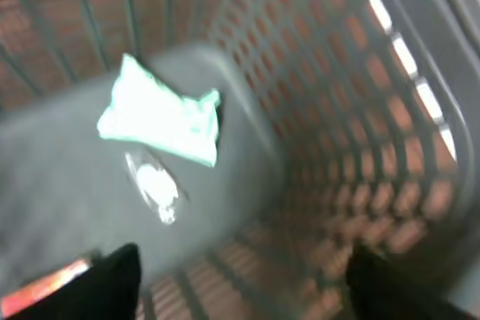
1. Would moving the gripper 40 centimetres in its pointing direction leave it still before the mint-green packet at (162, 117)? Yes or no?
No
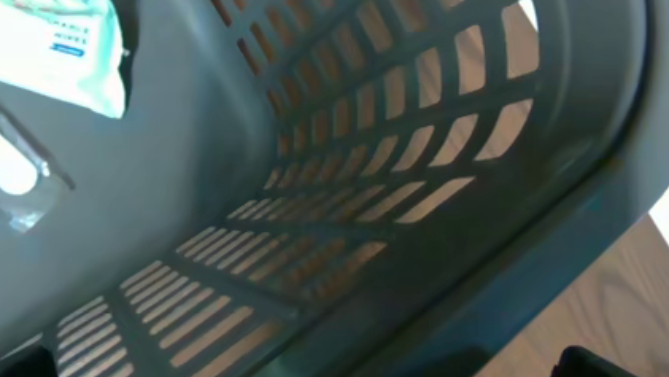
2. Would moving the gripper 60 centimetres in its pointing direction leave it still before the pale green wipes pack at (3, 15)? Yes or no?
No
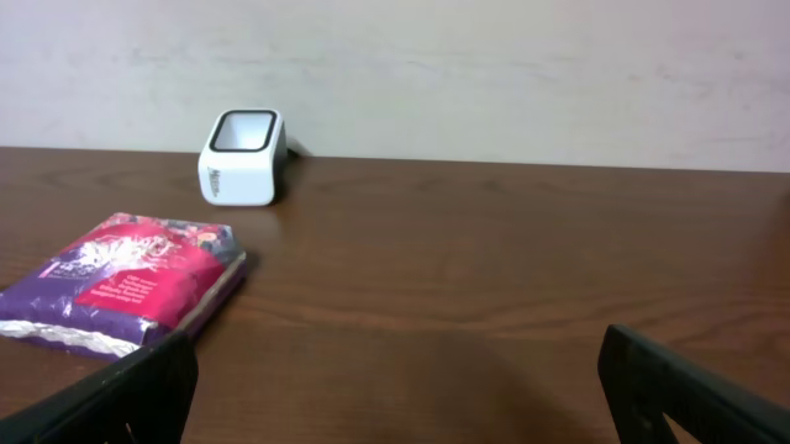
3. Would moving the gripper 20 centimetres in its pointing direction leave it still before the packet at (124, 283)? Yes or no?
No
